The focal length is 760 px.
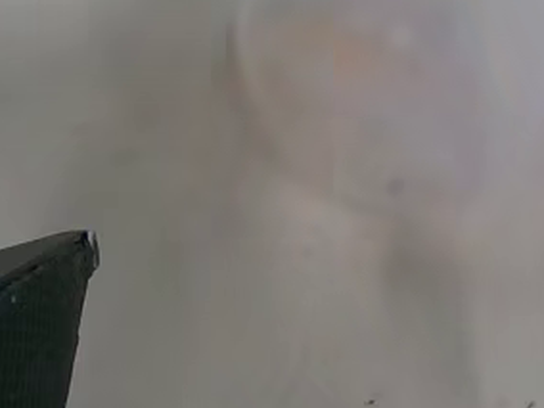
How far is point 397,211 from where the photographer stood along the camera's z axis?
21.4 cm

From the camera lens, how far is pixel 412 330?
0.606ft

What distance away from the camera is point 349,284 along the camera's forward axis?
0.636 ft

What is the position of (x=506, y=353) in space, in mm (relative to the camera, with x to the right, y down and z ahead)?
(57, 36, 181)

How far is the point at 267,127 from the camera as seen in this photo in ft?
0.77

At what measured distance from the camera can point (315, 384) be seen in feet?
0.56

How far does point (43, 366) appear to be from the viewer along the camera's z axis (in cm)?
8.4

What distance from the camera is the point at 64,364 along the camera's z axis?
0.09m

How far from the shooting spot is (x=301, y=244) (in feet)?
0.66

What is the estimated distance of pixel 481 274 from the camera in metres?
0.20
